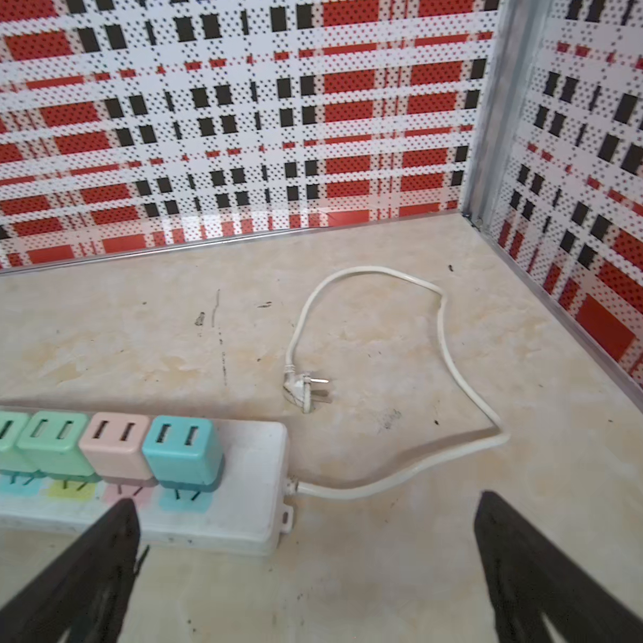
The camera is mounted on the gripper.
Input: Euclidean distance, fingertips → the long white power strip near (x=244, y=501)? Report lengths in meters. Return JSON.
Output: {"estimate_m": 0.158}
